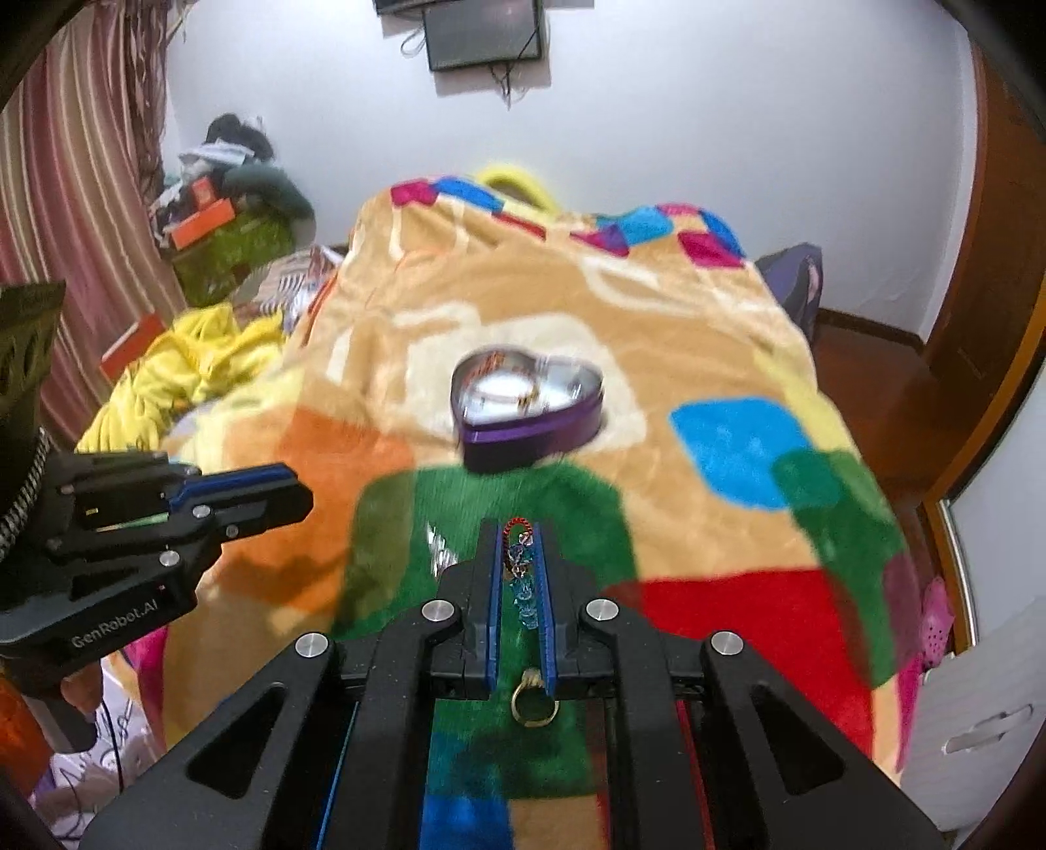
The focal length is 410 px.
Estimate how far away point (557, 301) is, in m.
0.362
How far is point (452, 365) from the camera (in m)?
0.324
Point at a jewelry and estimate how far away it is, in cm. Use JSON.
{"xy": [517, 553], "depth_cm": 11.4}
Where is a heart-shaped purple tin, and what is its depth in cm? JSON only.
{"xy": [528, 417], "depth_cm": 22.3}
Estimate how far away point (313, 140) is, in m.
1.231
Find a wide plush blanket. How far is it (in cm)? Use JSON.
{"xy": [724, 500], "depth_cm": 20.1}
